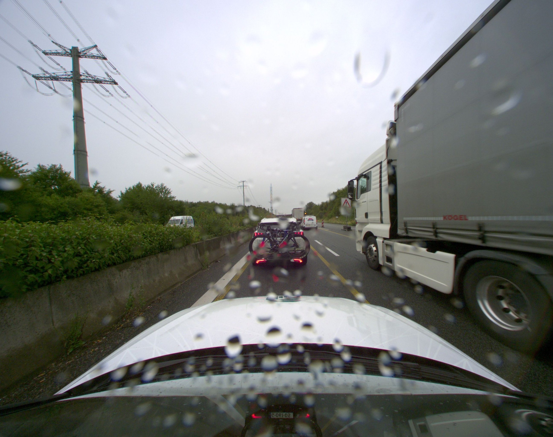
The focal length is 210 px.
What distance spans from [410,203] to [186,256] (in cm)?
554

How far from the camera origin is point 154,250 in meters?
4.37

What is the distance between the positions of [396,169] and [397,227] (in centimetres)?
141

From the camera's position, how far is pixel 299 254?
5890 mm

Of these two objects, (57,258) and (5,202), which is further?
(5,202)

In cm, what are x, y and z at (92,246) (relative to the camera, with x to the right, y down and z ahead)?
(-261, 40, 287)

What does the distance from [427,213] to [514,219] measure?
139 cm

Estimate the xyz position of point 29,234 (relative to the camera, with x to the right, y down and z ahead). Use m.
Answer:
(-2.96, 0.20, 2.45)

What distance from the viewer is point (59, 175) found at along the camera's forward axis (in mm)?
30029

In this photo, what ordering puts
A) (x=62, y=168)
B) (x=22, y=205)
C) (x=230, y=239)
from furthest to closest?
(x=62, y=168) → (x=22, y=205) → (x=230, y=239)

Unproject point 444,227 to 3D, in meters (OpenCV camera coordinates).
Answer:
(2.54, 0.15, 3.20)

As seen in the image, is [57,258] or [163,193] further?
[163,193]

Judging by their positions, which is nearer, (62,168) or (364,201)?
(364,201)

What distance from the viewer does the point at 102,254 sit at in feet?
10.0

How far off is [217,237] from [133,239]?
4.88m

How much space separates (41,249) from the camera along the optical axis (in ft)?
7.89

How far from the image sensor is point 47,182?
29328mm

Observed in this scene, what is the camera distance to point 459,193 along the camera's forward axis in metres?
2.95

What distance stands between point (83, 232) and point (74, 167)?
99424mm

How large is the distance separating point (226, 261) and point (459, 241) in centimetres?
657

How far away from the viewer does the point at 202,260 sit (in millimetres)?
6440

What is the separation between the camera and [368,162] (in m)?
6.41

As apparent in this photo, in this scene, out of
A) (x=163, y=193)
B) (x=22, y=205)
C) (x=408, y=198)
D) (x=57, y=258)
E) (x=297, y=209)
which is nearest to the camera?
(x=57, y=258)
